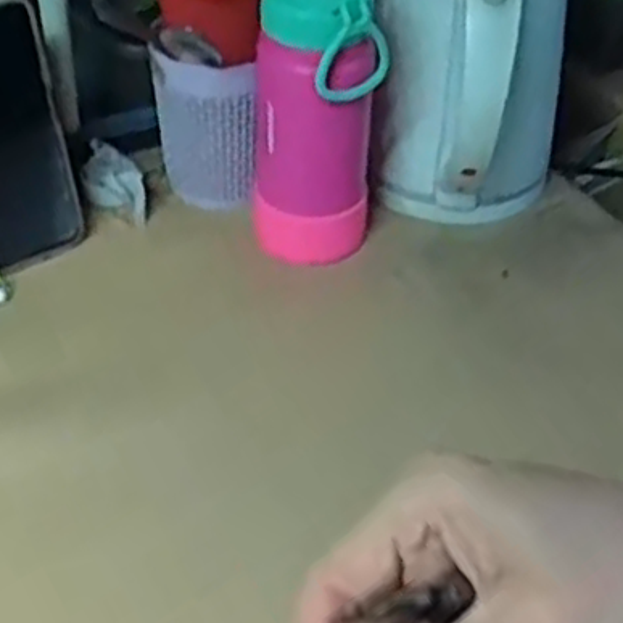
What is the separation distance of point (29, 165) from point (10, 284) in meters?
0.08

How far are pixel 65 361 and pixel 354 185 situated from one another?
0.22 meters

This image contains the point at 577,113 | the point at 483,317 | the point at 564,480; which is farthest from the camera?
the point at 577,113

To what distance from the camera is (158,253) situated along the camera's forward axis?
707mm

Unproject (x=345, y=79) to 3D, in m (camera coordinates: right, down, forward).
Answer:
(0.020, -0.137, 0.606)

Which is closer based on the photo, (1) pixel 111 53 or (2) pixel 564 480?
(2) pixel 564 480

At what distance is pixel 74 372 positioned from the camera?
65.3 cm

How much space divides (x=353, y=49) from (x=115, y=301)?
0.744 ft

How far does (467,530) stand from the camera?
27.0cm

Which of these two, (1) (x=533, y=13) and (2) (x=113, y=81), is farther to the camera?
(2) (x=113, y=81)

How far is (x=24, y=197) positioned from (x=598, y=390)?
0.38m

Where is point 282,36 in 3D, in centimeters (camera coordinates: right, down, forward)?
(-1.7, -16.2, 60.2)

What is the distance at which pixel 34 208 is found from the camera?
0.67 m

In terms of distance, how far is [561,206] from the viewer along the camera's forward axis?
2.437 ft

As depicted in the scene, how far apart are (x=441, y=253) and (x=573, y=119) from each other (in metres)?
0.33

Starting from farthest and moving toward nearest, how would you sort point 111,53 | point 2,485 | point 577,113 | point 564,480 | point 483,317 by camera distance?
point 577,113 > point 111,53 > point 483,317 > point 2,485 > point 564,480

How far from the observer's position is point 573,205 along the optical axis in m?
0.76

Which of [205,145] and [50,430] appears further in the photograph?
[205,145]

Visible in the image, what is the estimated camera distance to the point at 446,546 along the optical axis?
0.27 m

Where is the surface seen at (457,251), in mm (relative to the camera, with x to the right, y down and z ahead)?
(102, -41, 706)

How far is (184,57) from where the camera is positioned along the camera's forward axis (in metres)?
0.65

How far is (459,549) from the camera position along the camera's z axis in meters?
0.27
